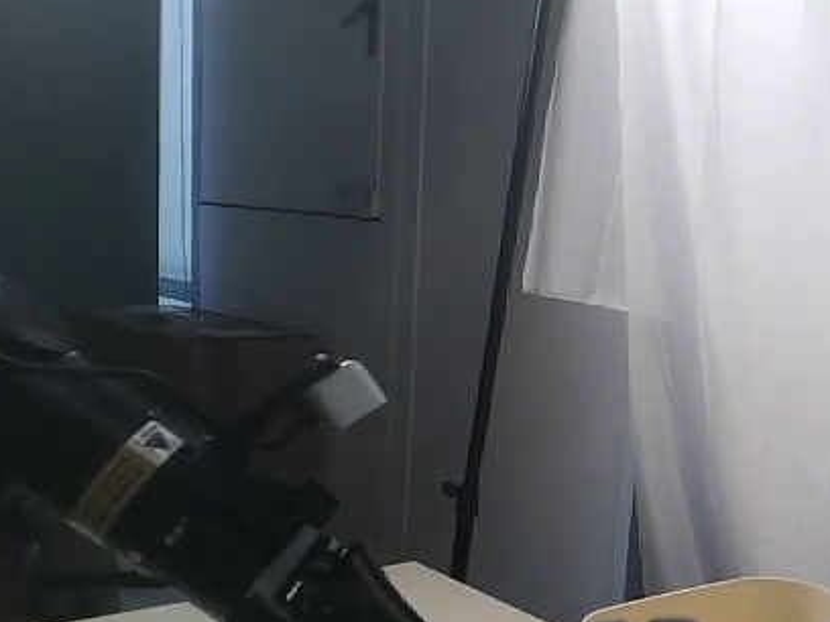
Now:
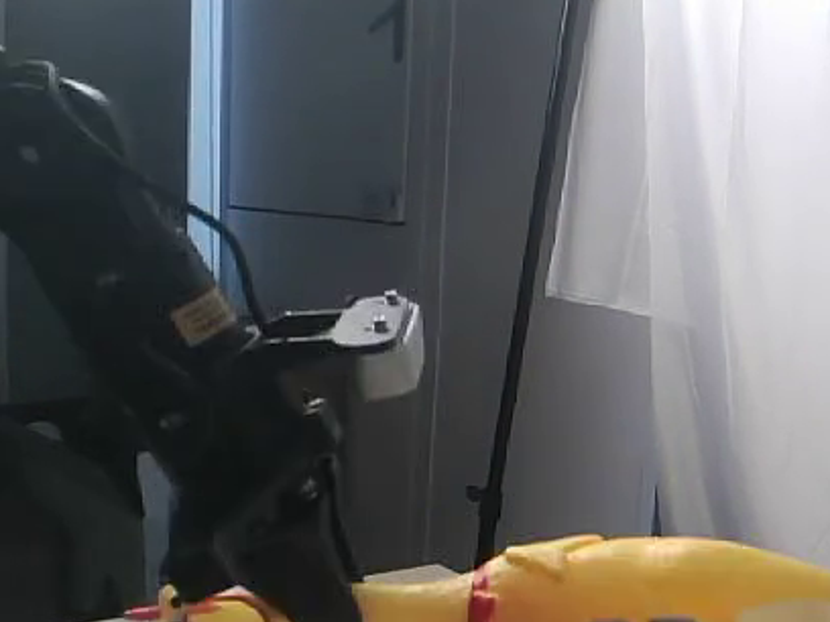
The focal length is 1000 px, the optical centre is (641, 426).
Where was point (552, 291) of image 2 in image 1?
[528, 287]
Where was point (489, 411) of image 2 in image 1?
[465, 408]
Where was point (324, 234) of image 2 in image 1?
[297, 231]
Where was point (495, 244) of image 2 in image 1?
[470, 241]
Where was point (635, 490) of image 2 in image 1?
[613, 487]
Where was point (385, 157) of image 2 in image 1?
[359, 153]
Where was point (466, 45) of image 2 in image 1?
[440, 41]
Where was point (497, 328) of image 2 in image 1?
[473, 325]
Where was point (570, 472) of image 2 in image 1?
[547, 469]
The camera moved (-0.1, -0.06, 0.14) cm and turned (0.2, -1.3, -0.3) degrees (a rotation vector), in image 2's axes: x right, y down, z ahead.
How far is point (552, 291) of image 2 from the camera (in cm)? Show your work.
In image 1: (528, 287)
Lens distortion: small
Without the rotation = (528, 287) rotated by (-0.2, 1.3, 0.3) degrees = (552, 290)
Parallax in y = 290 - 291 = -1 px, too small to triangulate
Estimated depth ≈ 142.1 cm
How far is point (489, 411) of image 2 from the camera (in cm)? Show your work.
In image 1: (465, 408)
Lens distortion: small
Without the rotation = (465, 408) rotated by (-0.2, 1.3, 0.3) degrees = (488, 411)
Parallax in x = 488 - 489 = -1 px, too small to triangulate
Estimated depth ≈ 172.2 cm
